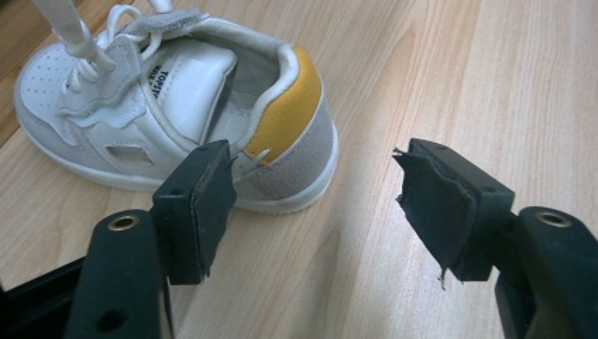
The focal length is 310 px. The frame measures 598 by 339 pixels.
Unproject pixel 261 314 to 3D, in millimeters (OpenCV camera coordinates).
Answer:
(-17, 64, 135)

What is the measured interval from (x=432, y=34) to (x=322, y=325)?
0.609 ft

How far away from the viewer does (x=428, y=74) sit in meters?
0.19

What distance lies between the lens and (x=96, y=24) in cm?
20.3

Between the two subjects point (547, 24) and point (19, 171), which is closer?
point (19, 171)

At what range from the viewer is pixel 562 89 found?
180 mm

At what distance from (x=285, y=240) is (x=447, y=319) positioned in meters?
0.08

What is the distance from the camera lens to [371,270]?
0.462ft

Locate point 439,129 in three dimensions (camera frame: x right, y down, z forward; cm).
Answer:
(7.8, -2.3, 17.0)

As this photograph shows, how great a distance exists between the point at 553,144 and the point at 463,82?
0.191 ft

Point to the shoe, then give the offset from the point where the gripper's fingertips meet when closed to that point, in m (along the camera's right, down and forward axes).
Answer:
[175,106], offset (-0.056, -0.026, 0.003)

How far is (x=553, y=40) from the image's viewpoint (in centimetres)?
19.5

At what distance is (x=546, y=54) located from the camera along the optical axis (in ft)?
0.63

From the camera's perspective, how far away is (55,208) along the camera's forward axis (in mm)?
156

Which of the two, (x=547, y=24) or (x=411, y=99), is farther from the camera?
(x=547, y=24)

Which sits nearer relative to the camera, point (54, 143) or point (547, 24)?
point (54, 143)

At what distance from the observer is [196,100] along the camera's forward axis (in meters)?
0.12

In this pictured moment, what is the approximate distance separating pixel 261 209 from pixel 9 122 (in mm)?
157
